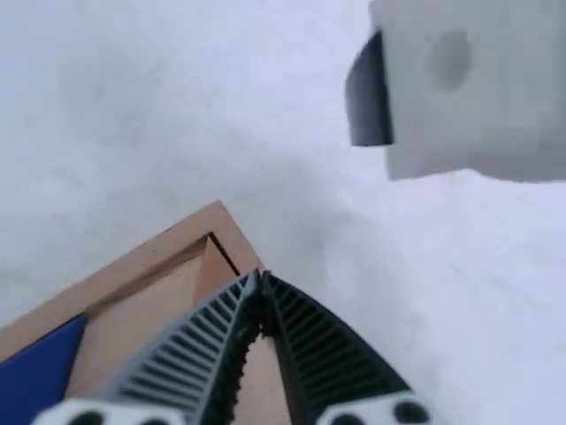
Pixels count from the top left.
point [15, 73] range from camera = 167 millimeters
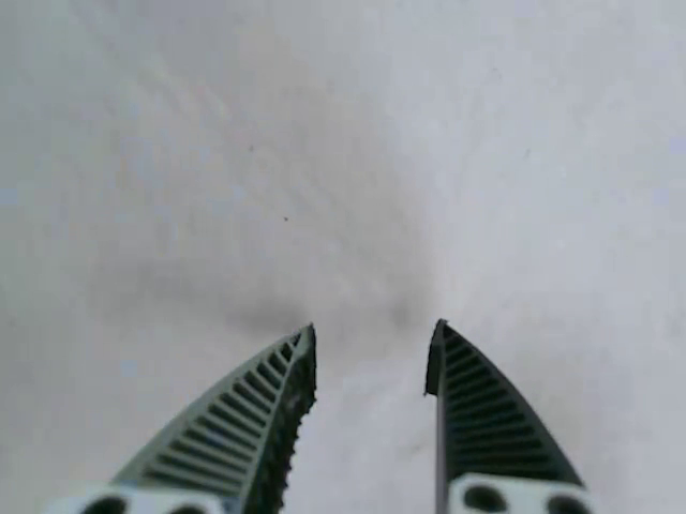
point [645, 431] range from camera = 160 millimeters
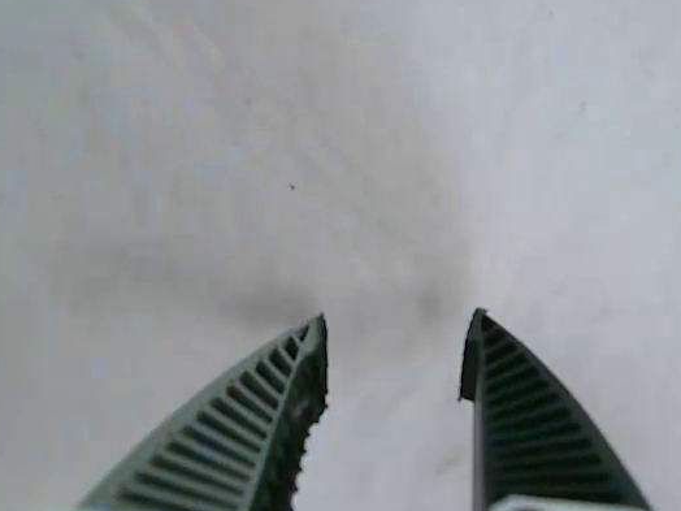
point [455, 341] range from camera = 151 millimeters
